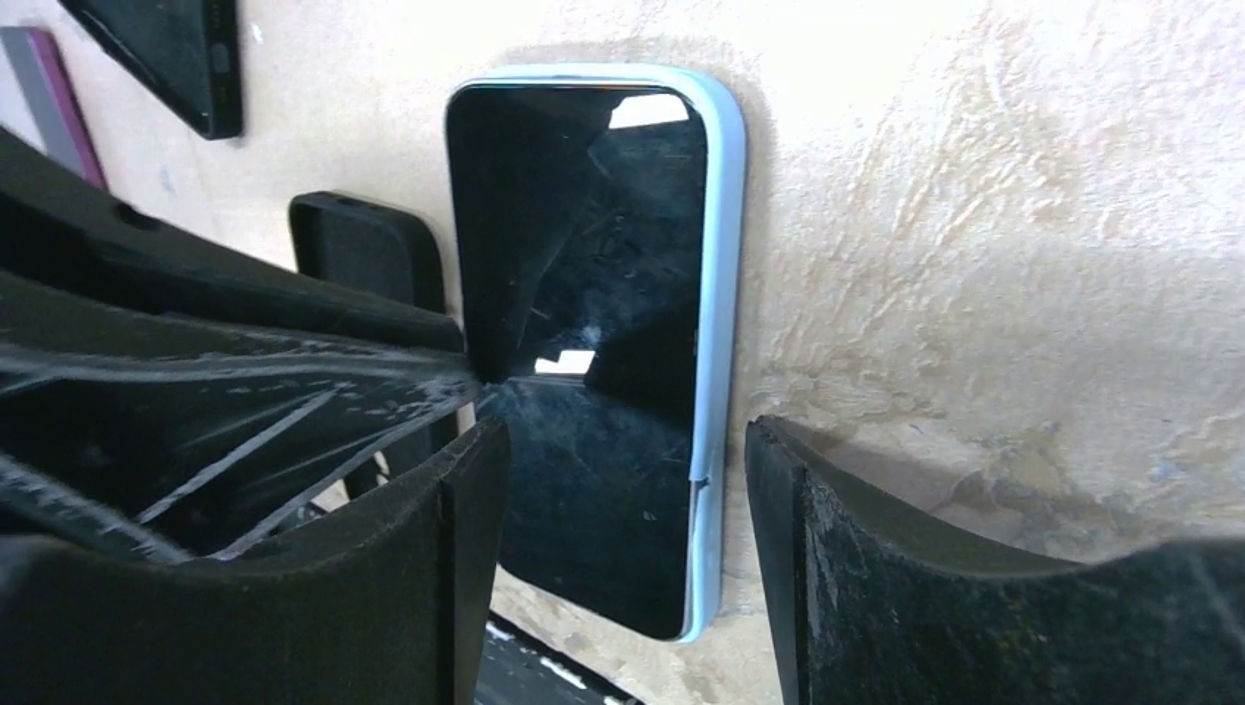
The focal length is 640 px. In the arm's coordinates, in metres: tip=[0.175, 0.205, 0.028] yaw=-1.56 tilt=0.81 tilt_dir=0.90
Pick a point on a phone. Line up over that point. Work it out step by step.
Phone: at (598, 150)
Going straight down, the gripper lands at: (645, 417)
Gap right in the picture ~ -0.013 m
Gap up in the picture ~ 0.061 m
Picture right, in the arm's axes = (cos(yaw), sin(yaw)) = (cos(-1.56), sin(-1.56)) = (0.011, -1.000)
Picture up, in the arm's axes = (-sin(yaw), cos(yaw)) = (1.000, 0.011)
Move = gap right * picture right + gap up * picture up = -0.013 * (0.011, -1.000) + 0.061 * (1.000, 0.011) = (0.061, 0.014) m
Target = tip + move = (0.175, 0.205) + (0.061, 0.014) = (0.236, 0.219) m
Length of the move = sqrt(0.061**2 + 0.014**2) = 0.063 m
Lined up before moving (within 0.02 m)? 0.063 >= 0.02, so no
